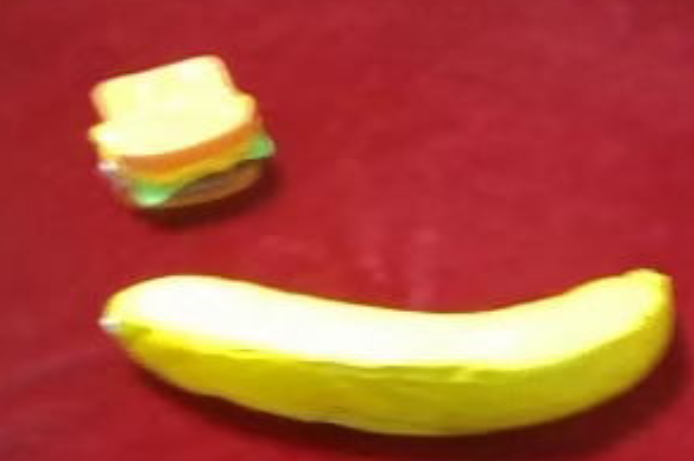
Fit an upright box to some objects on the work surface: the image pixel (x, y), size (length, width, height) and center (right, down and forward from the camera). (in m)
1. yellow banana: [260, 348], [0.185, 0.051, 0.035], [0.014, 0.043, 0.470] m

